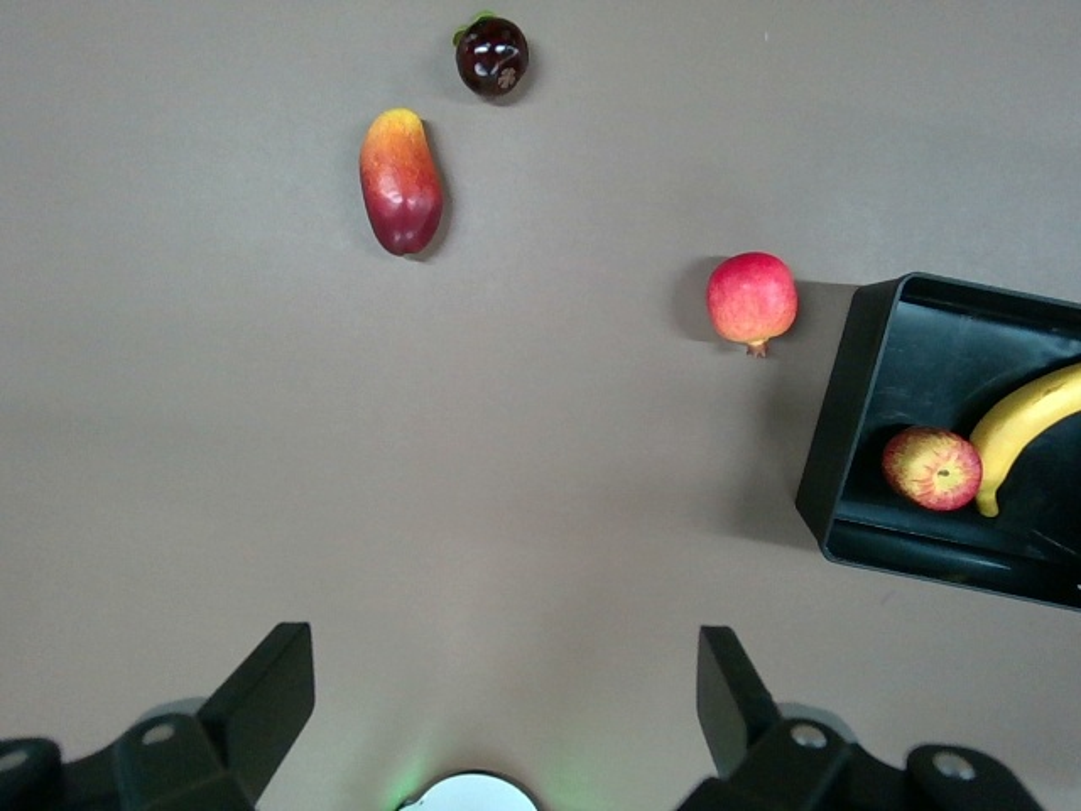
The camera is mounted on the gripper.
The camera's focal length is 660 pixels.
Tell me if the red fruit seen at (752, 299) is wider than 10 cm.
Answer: No.
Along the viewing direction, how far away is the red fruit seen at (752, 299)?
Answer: It's 53.8 cm away.
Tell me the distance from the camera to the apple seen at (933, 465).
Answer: Depth: 55.8 cm.
